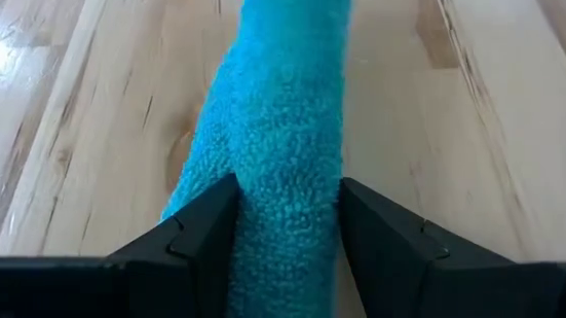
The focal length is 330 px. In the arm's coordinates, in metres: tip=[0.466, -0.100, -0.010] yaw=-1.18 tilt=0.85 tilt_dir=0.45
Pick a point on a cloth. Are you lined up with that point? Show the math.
Cloth: pixel (281, 143)
Going straight down, the gripper lands at: (294, 193)
Offset right in the picture ≈ -0.003 m
Offset up in the picture ≈ 0.011 m
Picture right, in the arm's axes = (cos(yaw), sin(yaw)) = (cos(-1.18), sin(-1.18)) = (0.381, -0.925)
Picture up, in the arm's axes = (-sin(yaw), cos(yaw)) = (0.925, 0.381)
Move = offset right × picture right + offset up × picture up = -0.003 × (0.381, -0.925) + 0.011 × (0.925, 0.381) = (0.009, 0.007) m
Goal = tip + move = (0.466, -0.100) + (0.009, 0.007) = (0.475, -0.093) m
Length of the move = √(0.009² + 0.007²) = 0.011 m
Lined up (within 0.02 m)? 0.011 < 0.02, so yes
